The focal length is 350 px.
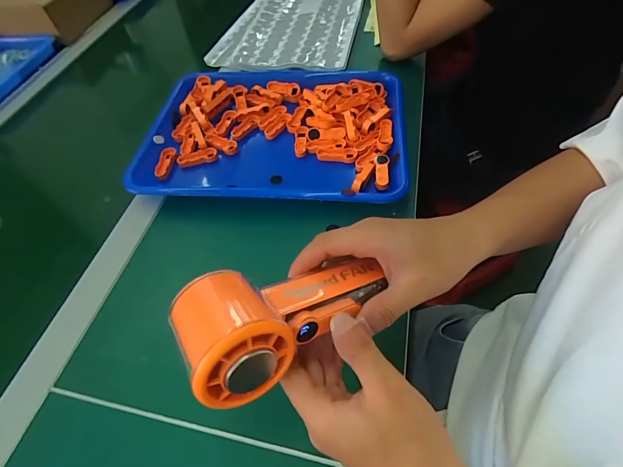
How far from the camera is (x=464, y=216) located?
268mm

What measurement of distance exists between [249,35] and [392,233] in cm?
56.2

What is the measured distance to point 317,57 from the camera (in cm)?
57.5

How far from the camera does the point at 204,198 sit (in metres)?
0.399

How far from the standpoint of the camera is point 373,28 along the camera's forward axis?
0.650m

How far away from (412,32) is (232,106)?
0.288m

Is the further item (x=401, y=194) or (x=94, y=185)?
(x=94, y=185)

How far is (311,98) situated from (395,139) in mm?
143

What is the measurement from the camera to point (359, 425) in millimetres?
191

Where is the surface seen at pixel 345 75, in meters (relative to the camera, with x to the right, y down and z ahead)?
(0.050, -0.232, 0.520)

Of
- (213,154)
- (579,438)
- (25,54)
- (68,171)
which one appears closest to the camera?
(579,438)

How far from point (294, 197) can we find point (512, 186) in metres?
0.210

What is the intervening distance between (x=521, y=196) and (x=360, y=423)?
21.2 cm

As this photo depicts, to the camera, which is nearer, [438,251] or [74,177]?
[438,251]

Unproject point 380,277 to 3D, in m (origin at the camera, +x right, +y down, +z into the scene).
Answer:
(0.049, 0.031, 0.249)

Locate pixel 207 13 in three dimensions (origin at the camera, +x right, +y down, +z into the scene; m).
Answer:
(-0.311, -0.658, 1.059)

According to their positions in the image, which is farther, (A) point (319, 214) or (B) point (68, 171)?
(B) point (68, 171)

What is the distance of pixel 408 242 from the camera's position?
0.240 meters

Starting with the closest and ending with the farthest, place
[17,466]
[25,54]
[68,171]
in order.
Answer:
[17,466] < [25,54] < [68,171]

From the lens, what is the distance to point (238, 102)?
50.9 centimetres

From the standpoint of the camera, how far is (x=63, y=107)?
803 millimetres

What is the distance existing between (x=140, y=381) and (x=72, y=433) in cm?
6.1

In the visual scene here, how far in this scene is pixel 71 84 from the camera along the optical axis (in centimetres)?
75.2
